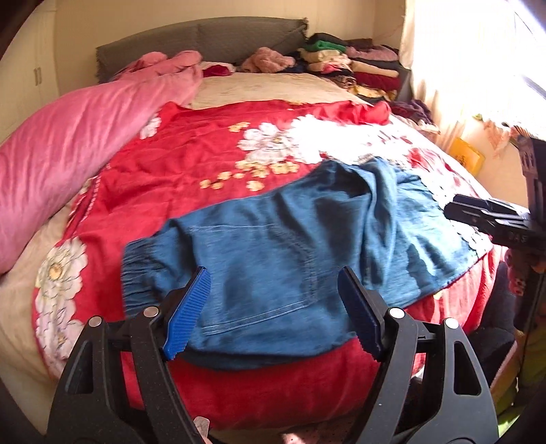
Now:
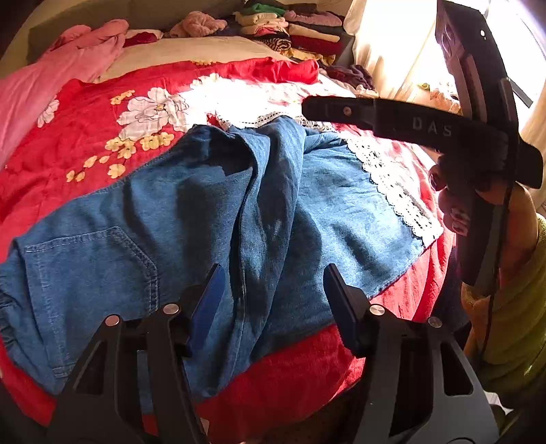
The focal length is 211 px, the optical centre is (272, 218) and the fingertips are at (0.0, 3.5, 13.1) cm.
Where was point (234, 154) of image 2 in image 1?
[352, 184]
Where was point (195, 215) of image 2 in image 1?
[335, 221]
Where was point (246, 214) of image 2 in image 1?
[368, 224]
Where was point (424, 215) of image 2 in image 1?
[478, 233]
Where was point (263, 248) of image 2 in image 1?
[380, 245]
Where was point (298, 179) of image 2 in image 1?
[395, 204]
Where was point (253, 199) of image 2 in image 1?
[371, 214]
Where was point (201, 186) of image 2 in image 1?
[337, 203]
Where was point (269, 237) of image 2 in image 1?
[383, 240]
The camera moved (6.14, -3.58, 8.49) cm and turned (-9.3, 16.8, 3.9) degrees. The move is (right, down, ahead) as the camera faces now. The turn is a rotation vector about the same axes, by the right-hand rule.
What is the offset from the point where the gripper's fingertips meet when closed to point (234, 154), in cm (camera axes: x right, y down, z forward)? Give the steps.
Match in image 1: (352, 184)
Lens distortion: too large to triangulate
Estimated depth ≈ 20.1 cm
Right of the camera ≈ -3.7 cm
Down from the camera ≈ -6.4 cm
Offset = (right, down, depth) − fingertips = (-3.7, -6.4, 20.1) − (0.0, 3.5, 13.1) = (-3.7, -9.9, 7.0) cm
Is that point where the fingertips would close? no
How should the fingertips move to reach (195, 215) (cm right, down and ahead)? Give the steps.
Match in image 1: (335, 221)
Lens distortion: too large to triangulate
Estimated depth ≈ 15.8 cm
Right of the camera ≈ -6.1 cm
Down from the camera ≈ -0.2 cm
Offset = (right, down, depth) − fingertips = (-6.1, -0.2, 15.8) − (0.0, 3.5, 13.1) = (-6.1, -3.7, 2.7) cm
Is that point where the fingertips would close? no
